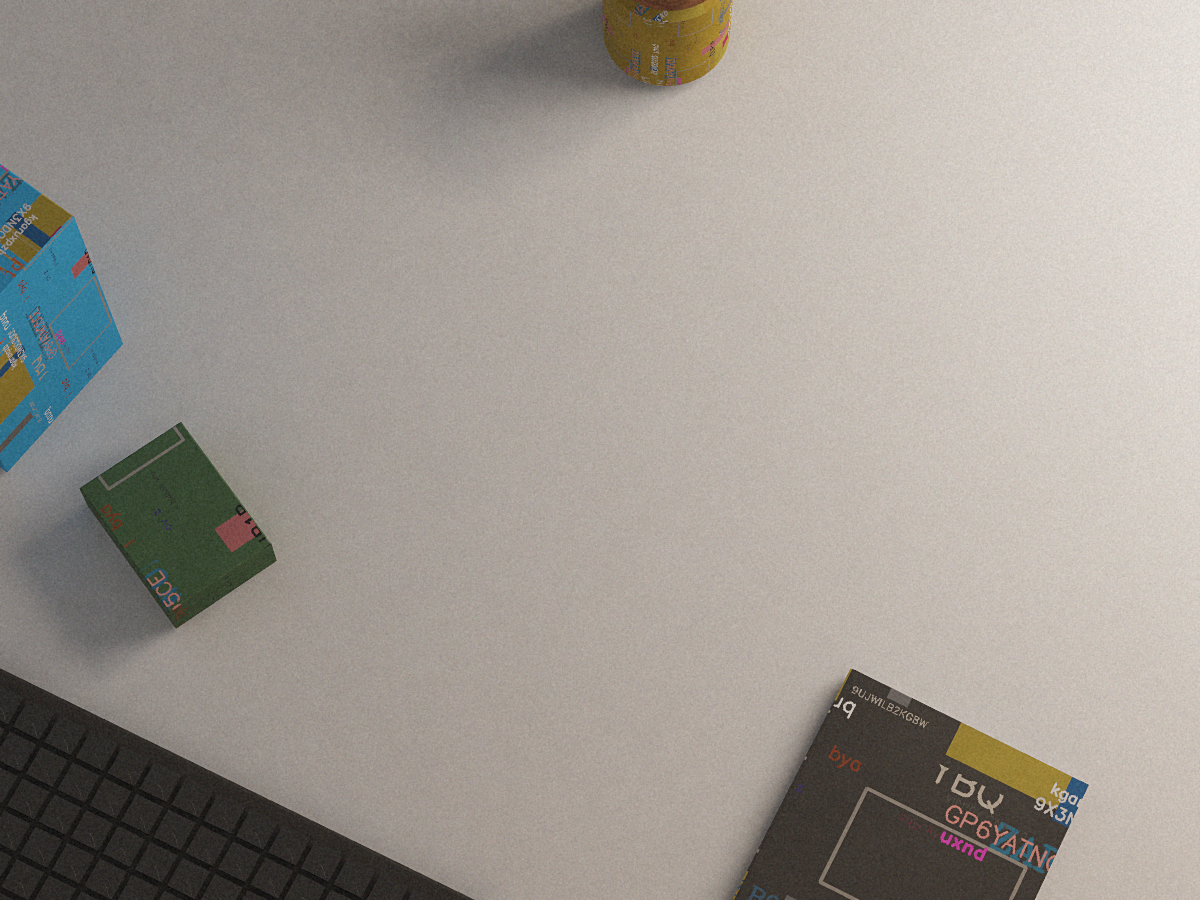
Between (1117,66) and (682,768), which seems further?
(1117,66)

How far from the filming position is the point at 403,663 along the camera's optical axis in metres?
1.503

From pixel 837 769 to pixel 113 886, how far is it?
37.8 centimetres

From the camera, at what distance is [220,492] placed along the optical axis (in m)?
1.510

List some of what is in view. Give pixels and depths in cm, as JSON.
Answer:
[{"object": "box", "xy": [178, 524], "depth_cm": 150.3}]

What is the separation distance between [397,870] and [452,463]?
0.232m

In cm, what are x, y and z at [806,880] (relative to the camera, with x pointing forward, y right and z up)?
(144.6, 10.6, -22.1)

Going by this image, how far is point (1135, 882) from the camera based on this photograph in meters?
1.458

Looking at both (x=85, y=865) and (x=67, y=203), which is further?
(x=67, y=203)

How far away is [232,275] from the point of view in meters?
1.589

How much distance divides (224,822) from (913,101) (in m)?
0.572

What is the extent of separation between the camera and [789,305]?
1582 millimetres

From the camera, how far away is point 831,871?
144.8cm

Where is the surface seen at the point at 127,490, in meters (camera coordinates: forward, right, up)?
(1.510, -0.253, -0.022)

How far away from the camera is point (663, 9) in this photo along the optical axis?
1.555 meters

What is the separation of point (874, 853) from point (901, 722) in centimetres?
7.2

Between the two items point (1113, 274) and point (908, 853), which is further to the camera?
point (1113, 274)

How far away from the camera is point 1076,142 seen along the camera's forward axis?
5.317ft
